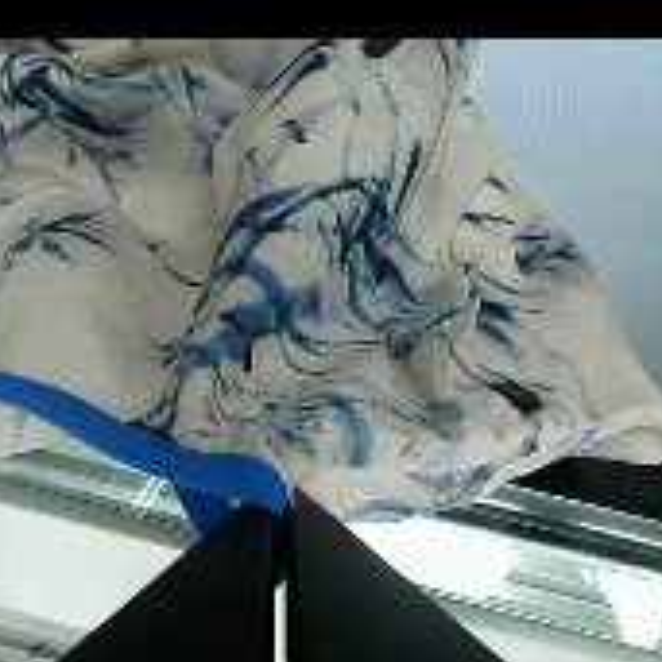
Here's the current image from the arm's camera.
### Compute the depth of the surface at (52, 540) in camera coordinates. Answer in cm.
44.8 cm

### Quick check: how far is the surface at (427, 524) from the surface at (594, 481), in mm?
78 mm

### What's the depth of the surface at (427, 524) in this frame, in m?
0.421 m

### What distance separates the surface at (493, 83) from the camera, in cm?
36.5 cm

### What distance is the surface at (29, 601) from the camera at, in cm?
45.9 cm

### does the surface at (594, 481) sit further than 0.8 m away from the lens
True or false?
false

